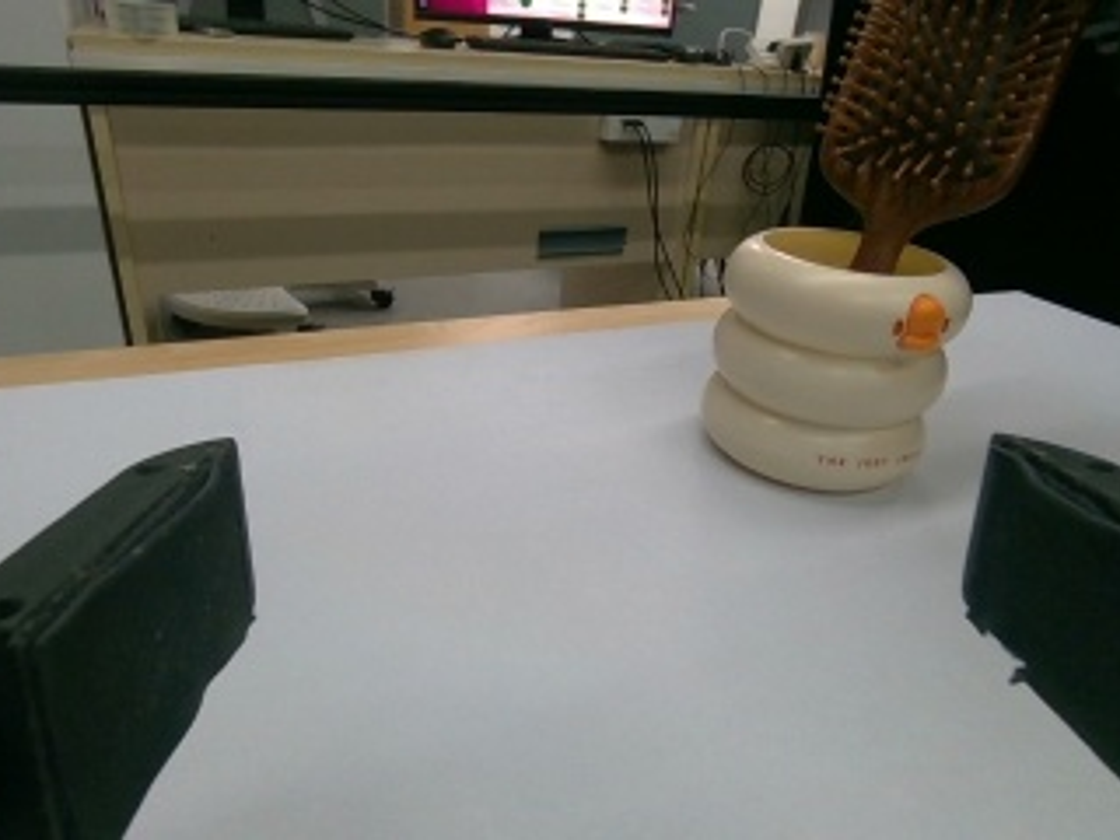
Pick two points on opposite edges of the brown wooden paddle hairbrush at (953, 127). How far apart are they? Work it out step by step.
Real span ≈ 8.1 cm
Edge pixels: (838, 80), (1026, 157)
Span in pixels = sqrt((1026 - 838)^2 + (157 - 80)^2) = 203 px
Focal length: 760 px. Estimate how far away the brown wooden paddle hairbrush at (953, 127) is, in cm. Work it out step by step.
Distance = focal length * real span / span in pixels = 760 * 8.1 / 203 = 30.3 cm
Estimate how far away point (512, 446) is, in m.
0.361
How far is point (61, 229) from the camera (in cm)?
121.4
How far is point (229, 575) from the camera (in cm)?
8.9
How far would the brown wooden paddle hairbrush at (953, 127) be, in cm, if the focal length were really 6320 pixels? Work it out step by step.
Distance = focal length * real span / span in pixels = 6320 * 8.1 / 203 = 252.2 cm
